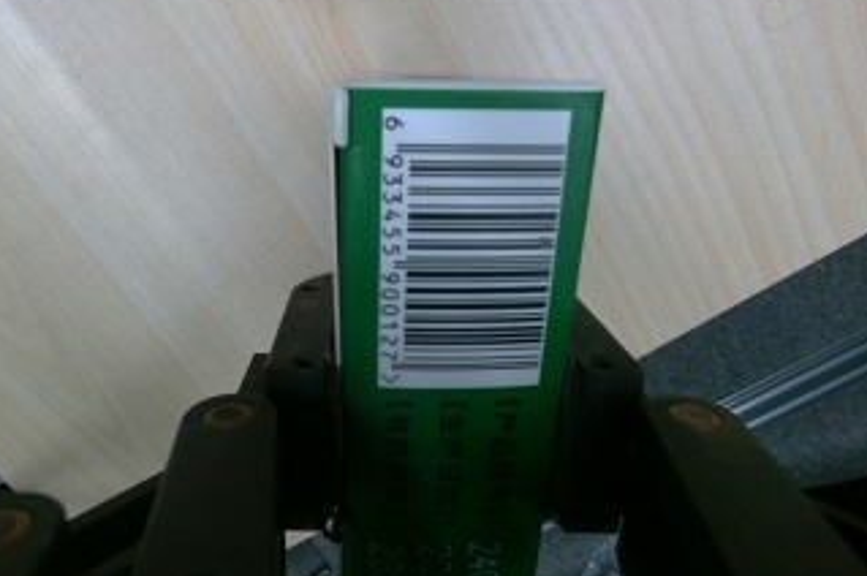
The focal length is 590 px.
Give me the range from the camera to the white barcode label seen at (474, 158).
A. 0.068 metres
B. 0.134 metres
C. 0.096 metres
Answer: A.
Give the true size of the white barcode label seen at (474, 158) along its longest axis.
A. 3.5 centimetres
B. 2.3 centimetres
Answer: A.
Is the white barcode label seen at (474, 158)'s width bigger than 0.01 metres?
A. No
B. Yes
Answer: B.
